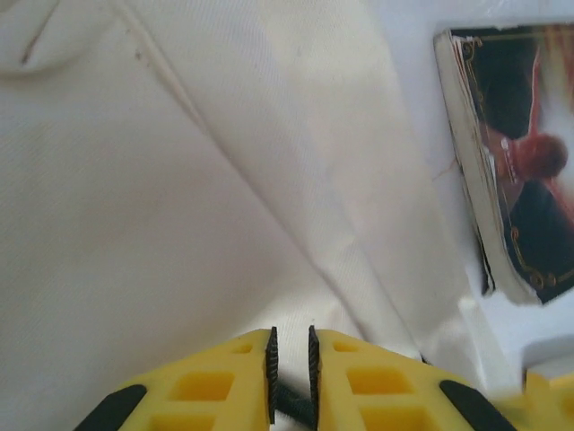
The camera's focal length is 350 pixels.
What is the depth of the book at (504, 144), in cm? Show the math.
Real size ≈ 14.6 cm
Endpoints: (504, 28), (504, 292)
Size in the image = 292 - 28 = 264 px
Distance from the camera = focal length × real size / size in the image = 350 × 14.6 / 264 = 19.4 cm
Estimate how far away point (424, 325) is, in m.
0.17
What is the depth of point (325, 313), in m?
0.14
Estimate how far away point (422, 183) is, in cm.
17.4
